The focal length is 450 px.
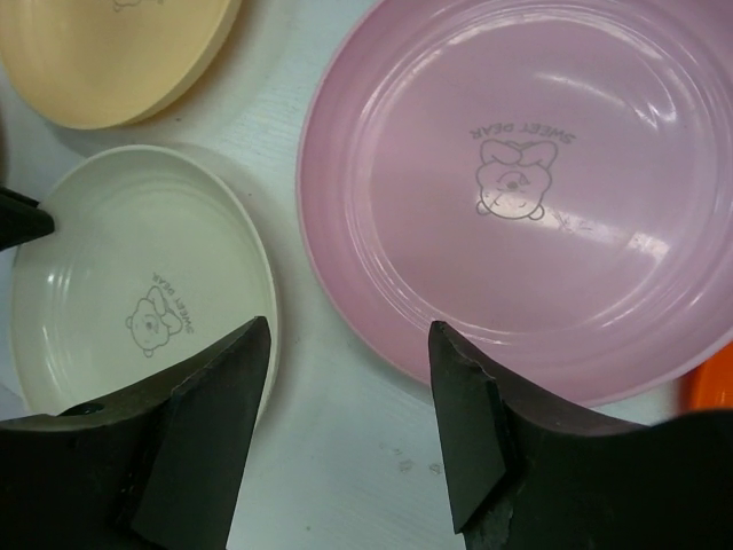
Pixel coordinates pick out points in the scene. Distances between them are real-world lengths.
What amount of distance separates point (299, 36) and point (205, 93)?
67 millimetres

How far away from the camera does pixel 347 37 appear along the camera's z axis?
0.21 metres

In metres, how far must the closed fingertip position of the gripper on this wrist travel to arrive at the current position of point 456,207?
0.10

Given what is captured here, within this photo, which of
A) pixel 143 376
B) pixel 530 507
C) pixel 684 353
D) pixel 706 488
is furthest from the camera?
pixel 143 376

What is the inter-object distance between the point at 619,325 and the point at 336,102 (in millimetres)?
166

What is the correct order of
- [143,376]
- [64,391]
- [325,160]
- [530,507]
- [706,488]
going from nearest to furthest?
[706,488], [530,507], [325,160], [143,376], [64,391]

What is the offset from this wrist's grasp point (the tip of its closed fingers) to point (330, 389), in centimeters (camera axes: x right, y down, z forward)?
(-1.3, 4.0, 8.8)

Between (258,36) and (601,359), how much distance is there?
0.806ft

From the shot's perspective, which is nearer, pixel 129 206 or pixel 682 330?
pixel 682 330

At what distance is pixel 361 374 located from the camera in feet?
0.76

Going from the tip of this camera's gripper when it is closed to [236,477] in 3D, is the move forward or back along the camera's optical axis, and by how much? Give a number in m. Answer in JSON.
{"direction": "back", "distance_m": 0.033}

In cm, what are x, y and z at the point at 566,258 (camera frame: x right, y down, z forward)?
(8.9, -1.0, 19.8)

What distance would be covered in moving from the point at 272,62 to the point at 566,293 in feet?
0.65

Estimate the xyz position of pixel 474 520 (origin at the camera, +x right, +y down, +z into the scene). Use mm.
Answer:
(23, 50, 93)

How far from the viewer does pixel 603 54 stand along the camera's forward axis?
0.19 meters

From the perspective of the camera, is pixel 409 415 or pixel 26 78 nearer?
pixel 409 415

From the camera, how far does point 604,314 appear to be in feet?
0.63

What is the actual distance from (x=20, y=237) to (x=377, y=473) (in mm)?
251

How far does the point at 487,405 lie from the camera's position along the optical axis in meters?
0.09

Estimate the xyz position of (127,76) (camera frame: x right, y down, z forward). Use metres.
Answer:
(-0.154, -0.132, 0.286)

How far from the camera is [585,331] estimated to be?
19.6 centimetres

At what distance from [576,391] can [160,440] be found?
168 millimetres

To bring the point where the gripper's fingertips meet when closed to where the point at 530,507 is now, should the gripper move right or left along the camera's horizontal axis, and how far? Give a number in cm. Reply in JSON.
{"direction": "right", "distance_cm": 3.1}

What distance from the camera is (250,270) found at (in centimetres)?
25.4

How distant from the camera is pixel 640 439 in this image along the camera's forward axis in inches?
1.69

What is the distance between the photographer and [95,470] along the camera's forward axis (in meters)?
0.06

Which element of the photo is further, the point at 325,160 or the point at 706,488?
the point at 325,160
